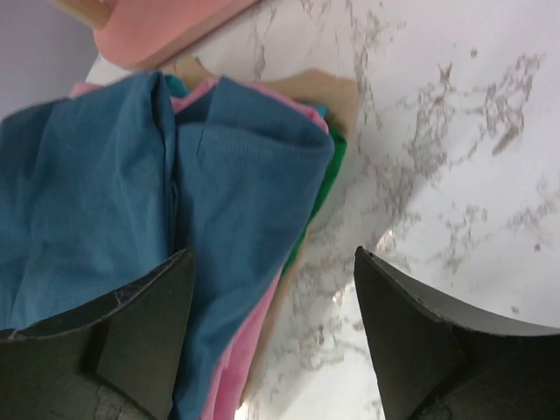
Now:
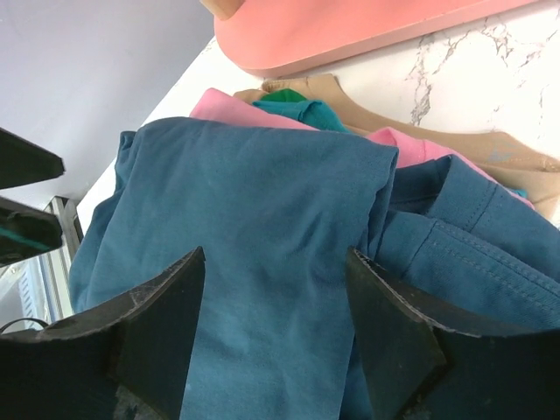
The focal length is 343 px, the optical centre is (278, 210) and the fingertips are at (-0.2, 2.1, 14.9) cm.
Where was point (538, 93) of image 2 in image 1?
[334, 33]
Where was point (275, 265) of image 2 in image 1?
[116, 195]
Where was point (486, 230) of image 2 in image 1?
[246, 121]
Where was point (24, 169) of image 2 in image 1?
out of view
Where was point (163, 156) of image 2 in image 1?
[26, 136]
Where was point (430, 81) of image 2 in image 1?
[263, 42]
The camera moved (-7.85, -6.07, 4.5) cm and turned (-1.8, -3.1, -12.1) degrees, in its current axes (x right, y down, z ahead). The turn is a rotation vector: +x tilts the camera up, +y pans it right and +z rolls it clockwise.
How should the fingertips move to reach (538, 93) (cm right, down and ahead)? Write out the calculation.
In image 1: (334, 33)
Lens distortion: small
Corrected for the turn = (334, 33) rotated by (1.8, 3.1, 12.1) degrees = (392, 35)
Disparity in x = 392 - 538 = -146 px
Pixels from centre = 392 - 278 = 114 px
Depth = (focal length · move right - pixels from centre · move ahead) / disparity = (343 · (-7.85) - 114 · 4.5) / (-146) = (-2692.55 - 513) / (-146) = -3205.55 / (-146) = 22.0 cm
Right of the camera ≈ 16.9 cm
Down from the camera ≈ -7.6 cm
Offset = (right, down, depth) - fingertips = (16.9, -7.6, 22.0) - (-0.2, 2.1, 14.9) = (17.1, -9.7, 7.1) cm
Between the fingers? no
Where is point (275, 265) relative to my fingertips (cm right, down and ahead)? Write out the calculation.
In image 1: (116, 195)
Lens distortion: small
Corrected for the turn = (116, 195) rotated by (1.8, 3.1, 12.1) degrees = (145, 154)
Disparity in x = 145 - 275 = -130 px
Pixels from centre = 145 - 278 = -133 px
Depth = (focal length · move right - pixels from centre · move ahead) / disparity = (343 · (-7.85) - (-133) · 4.5) / (-130) = (-2692.55 - (-598.5)) / (-130) = -2094.05 / (-130) = 16.1 cm
Right of the camera = (x - centre x) · depth / focal length = (275 - 278) · 16.1 / 343 = -0.1 cm
Down from the camera = (y - centre y) · depth / focal length = (265 - 210) · 16.1 / 343 = 2.6 cm
Offset = (right, down, depth) - fingertips = (-0.1, 2.6, 16.1) - (-0.2, 2.1, 14.9) = (0.1, 0.5, 1.2) cm
Between the fingers? maybe
